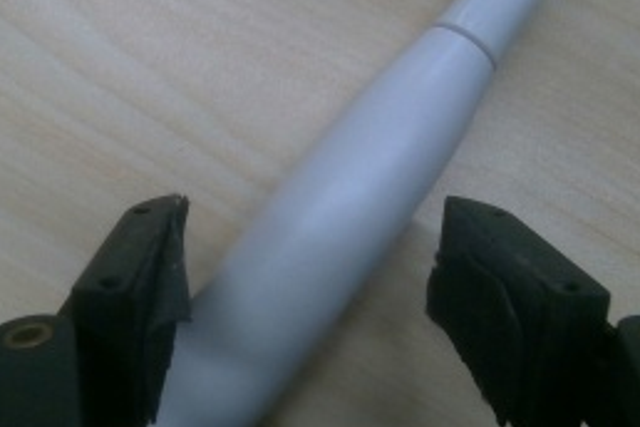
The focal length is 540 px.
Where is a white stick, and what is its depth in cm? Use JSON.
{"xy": [308, 251], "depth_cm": 10.9}
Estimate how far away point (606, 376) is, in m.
0.066
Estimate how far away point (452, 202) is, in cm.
9.1
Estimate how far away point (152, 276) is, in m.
0.075
